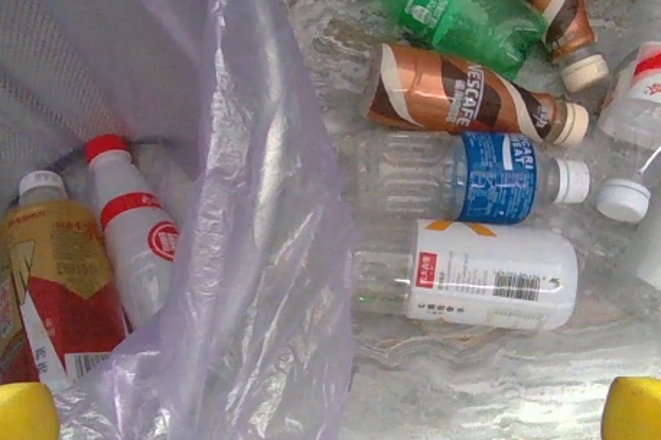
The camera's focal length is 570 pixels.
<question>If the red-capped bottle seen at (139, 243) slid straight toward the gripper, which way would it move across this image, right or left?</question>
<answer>Right</answer>
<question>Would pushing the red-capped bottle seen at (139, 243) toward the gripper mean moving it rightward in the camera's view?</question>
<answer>Yes</answer>
